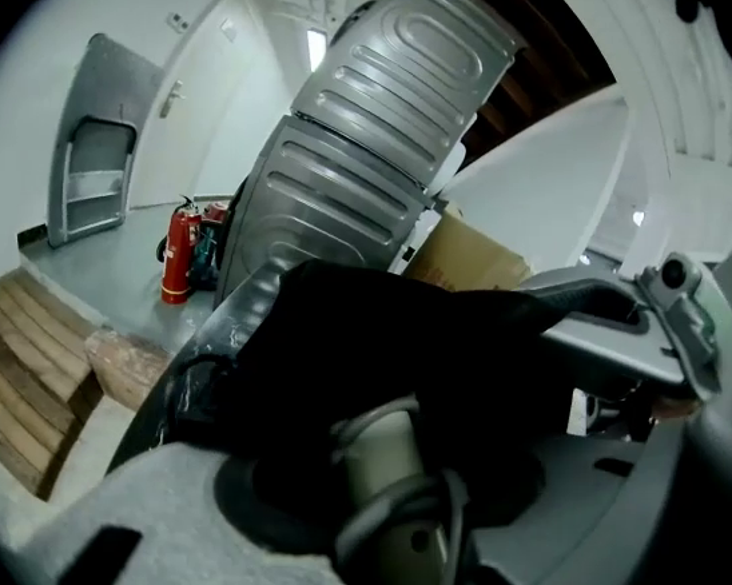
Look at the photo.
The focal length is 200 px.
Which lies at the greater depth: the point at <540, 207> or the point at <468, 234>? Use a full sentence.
Of the point at <540, 207> and the point at <468, 234>, the one sitting further away is the point at <540, 207>.
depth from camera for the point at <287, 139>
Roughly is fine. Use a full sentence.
The estimated depth of the point at <287, 139> from the camera is 48 cm.
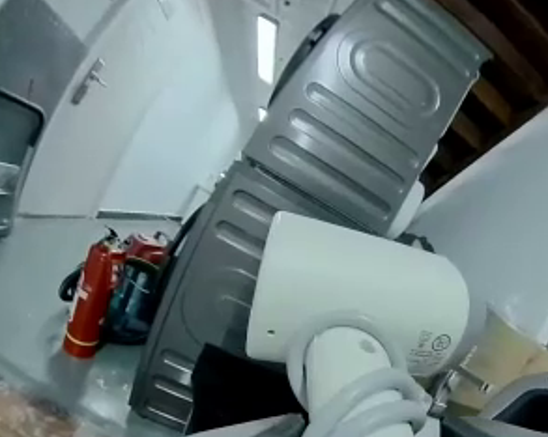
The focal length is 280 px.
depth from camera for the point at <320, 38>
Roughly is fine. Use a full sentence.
The estimated depth of the point at <320, 38> from the camera is 82 cm.
